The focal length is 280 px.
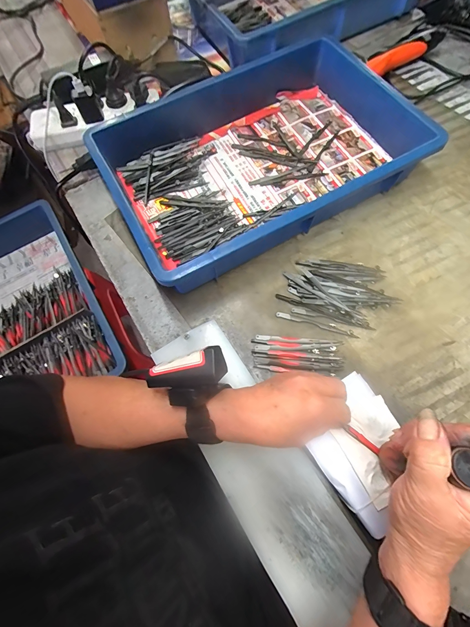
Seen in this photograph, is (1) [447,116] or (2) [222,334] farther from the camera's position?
(1) [447,116]

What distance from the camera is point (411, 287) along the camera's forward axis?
0.39m

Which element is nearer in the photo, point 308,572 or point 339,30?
point 308,572

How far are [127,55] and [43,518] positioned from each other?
702mm

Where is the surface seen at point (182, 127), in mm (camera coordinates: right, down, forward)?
(-86, -306, 466)

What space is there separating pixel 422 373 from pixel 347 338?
95mm

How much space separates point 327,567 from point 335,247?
376 mm

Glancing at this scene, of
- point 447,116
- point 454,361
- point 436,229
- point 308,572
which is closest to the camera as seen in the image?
point 308,572

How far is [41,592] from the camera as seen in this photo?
144 mm

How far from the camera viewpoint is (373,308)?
37.8cm

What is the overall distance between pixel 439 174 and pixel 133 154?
0.49 metres

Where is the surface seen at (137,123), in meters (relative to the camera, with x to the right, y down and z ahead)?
(-0.145, -0.283, 0.424)

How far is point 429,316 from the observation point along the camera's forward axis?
37.4 cm

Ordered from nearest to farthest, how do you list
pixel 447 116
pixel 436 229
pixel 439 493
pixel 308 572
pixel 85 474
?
pixel 439 493, pixel 85 474, pixel 308 572, pixel 436 229, pixel 447 116

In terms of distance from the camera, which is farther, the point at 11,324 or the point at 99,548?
the point at 11,324

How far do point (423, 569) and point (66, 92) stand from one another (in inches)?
27.46

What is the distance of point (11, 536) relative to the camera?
6.01 inches

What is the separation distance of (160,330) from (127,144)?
0.966 ft

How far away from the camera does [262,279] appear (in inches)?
15.76

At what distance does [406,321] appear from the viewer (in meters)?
0.37

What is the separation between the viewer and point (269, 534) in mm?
290

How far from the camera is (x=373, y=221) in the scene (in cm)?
42.8

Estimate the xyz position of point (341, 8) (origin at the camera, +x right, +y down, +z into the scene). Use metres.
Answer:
(0.194, -0.556, 0.518)
